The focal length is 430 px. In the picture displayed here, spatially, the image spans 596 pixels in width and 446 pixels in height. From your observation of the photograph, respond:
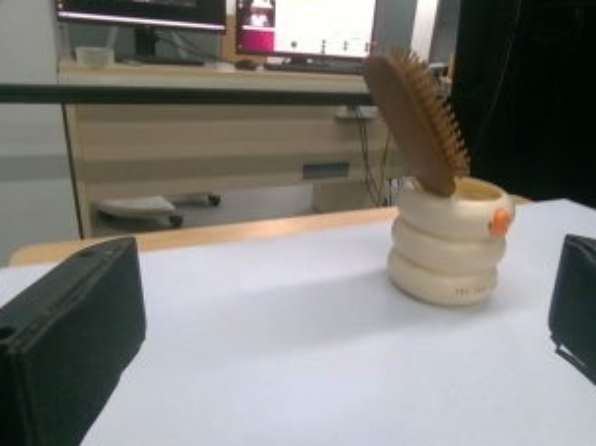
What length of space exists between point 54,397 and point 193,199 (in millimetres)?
2352

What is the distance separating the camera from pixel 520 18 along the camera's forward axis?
139.2 centimetres

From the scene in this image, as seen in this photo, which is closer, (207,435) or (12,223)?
(207,435)

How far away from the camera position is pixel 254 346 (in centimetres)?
31.0

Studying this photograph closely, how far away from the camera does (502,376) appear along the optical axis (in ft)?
0.978

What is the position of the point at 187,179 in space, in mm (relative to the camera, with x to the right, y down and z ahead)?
(-387, -152, 1504)

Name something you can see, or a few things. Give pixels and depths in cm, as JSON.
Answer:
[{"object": "cup", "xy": [451, 248], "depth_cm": 35.5}]

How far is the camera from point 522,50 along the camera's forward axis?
56.80 inches

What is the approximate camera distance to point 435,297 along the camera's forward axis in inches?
14.68

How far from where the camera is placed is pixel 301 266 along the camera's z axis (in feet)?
1.426

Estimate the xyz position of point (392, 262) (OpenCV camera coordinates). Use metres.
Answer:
(0.090, 0.037, 0.404)

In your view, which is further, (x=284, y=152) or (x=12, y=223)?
(x=284, y=152)

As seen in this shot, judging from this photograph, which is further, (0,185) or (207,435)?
(0,185)

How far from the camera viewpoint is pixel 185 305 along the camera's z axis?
1.162 ft

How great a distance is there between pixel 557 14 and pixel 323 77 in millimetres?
802

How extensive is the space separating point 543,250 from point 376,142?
1.277 m

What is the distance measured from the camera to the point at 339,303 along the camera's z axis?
0.373 meters

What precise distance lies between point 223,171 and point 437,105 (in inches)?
50.94
